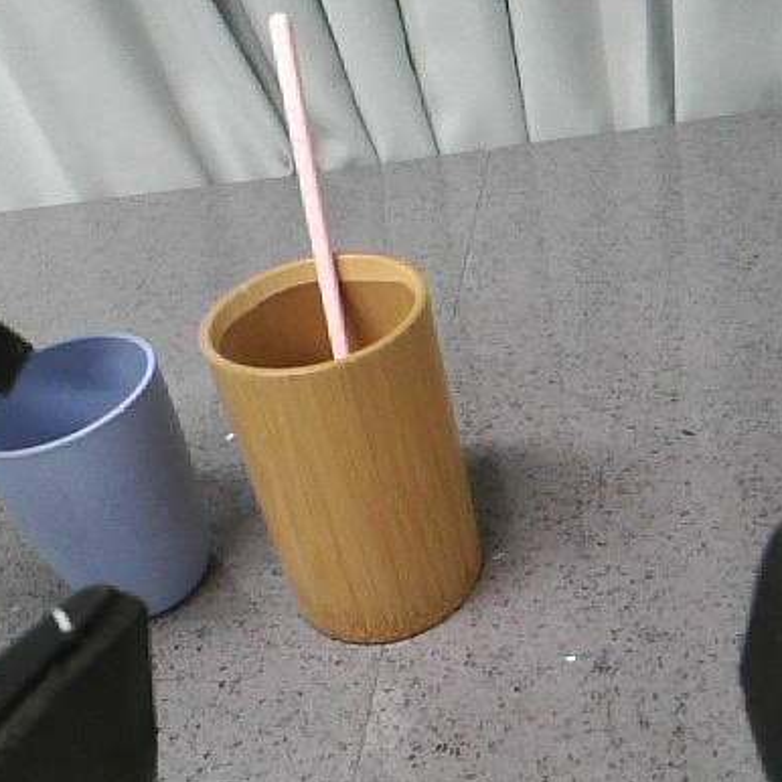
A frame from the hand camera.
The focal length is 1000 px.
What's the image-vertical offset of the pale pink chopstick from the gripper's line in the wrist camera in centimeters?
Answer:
6.2 cm up.
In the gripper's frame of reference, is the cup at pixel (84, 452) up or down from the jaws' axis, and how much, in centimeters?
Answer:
8.0 cm down.
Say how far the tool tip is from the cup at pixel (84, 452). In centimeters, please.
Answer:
About 27.2 cm.
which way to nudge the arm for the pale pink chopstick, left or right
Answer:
Left.
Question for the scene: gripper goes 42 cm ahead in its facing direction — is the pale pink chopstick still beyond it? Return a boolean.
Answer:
False
